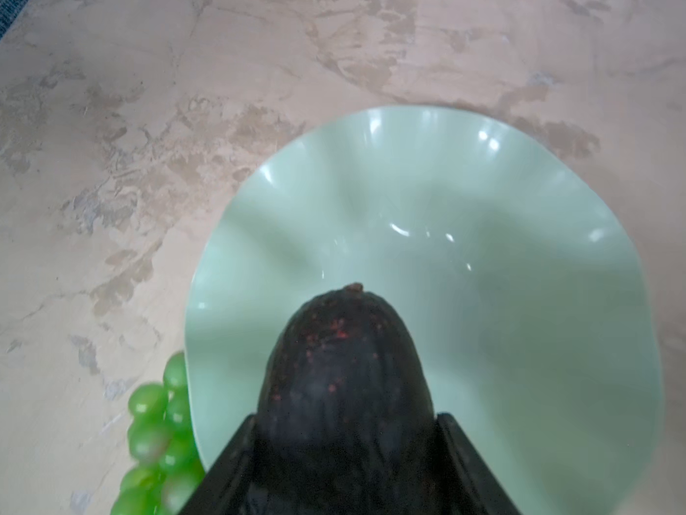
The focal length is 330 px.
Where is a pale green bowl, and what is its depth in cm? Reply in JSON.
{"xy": [416, 200], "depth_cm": 22.3}
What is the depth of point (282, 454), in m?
0.075
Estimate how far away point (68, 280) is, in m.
0.282
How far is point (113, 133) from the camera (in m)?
0.321
